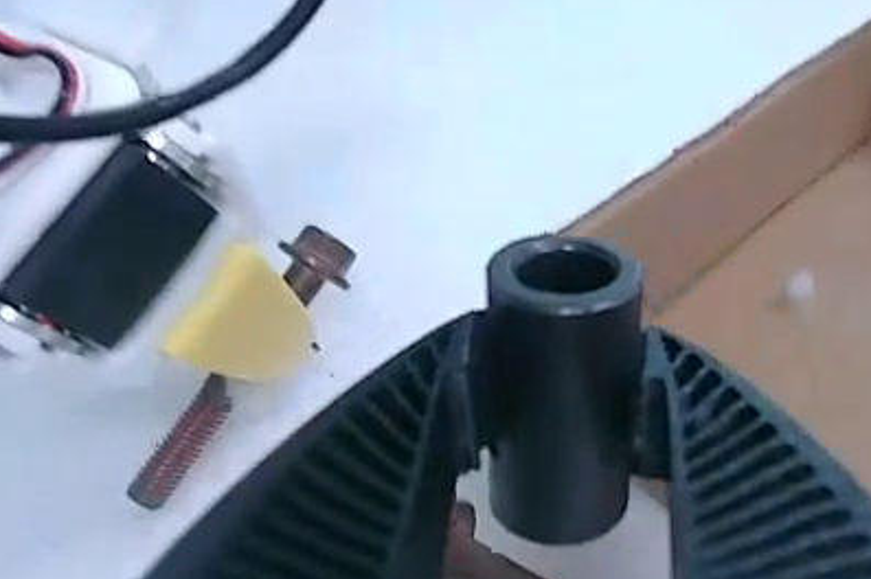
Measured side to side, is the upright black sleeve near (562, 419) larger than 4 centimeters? no
